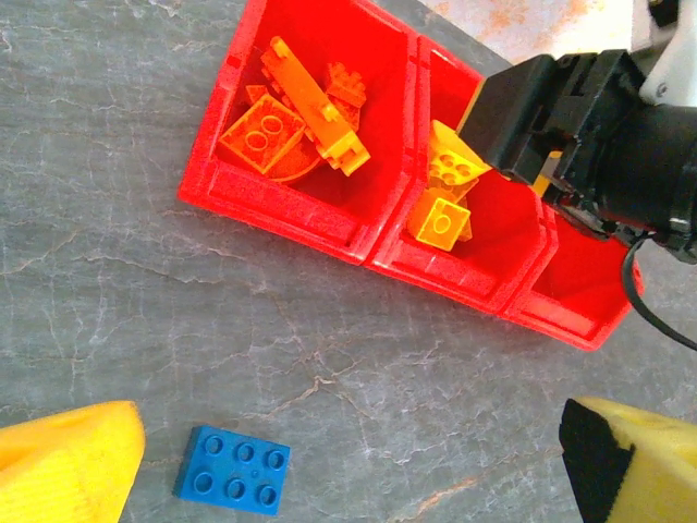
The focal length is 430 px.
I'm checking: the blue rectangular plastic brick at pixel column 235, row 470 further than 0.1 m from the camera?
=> yes
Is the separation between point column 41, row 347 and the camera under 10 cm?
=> no
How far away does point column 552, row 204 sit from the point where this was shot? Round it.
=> 22 cm
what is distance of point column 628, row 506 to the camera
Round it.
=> 7 cm
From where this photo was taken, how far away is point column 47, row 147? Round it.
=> 23 cm
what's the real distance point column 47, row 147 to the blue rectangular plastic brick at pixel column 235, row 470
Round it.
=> 20 cm
